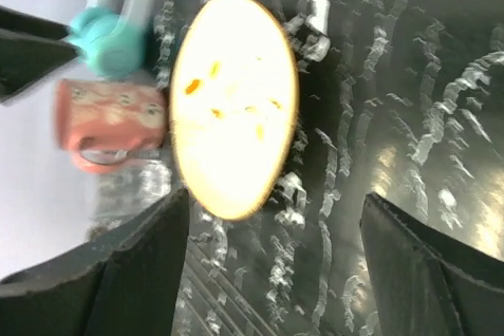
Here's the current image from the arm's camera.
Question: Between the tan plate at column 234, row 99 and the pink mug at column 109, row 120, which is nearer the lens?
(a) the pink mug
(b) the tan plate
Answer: b

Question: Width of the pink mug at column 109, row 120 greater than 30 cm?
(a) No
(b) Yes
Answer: a

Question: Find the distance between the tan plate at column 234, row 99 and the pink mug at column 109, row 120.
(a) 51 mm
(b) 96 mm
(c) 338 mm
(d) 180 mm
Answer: d

